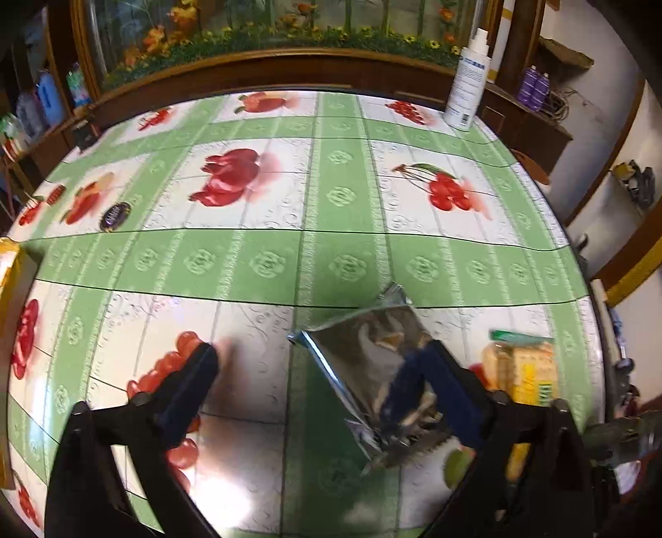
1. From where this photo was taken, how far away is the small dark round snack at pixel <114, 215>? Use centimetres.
18.6 centimetres
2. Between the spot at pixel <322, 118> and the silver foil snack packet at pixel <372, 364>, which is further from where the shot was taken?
the spot at pixel <322, 118>
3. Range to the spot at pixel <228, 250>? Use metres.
0.167 metres
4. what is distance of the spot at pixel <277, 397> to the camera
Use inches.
4.7 inches
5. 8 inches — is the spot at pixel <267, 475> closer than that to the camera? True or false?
true
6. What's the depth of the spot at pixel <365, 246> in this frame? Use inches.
6.7 inches
